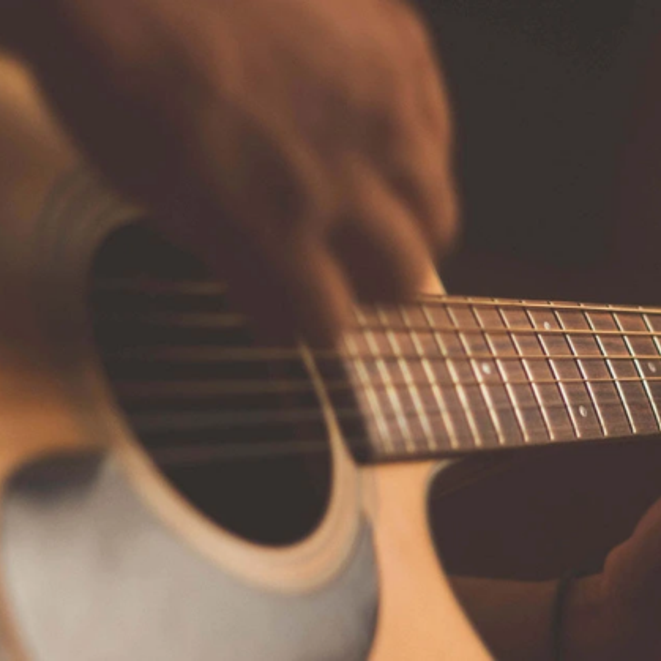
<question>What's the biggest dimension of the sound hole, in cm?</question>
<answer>approx. 10.0 cm</answer>
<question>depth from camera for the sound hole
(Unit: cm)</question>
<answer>approx. 30.2 cm</answer>
